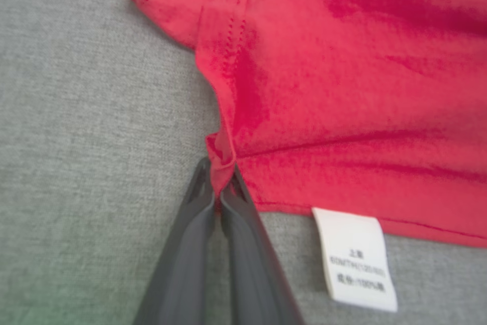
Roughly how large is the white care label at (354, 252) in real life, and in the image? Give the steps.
Actual size ≈ 3.2 cm
Opposite edges: (347, 213), (364, 307)
Size in the image = √((364 − 347)² + (307 − 213)²) = 96 px
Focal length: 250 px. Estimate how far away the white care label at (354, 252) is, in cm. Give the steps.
Distance from the camera = focal length × actual size / size in the image = 250 × 3.2 / 96 = 8.3 cm
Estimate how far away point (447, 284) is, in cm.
9.6
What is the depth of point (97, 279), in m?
0.075
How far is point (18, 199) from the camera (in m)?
0.079
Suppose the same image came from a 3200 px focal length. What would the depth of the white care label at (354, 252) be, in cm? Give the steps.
Distance from the camera = focal length × actual size / size in the image = 3200 × 3.2 / 96 = 106.7 cm
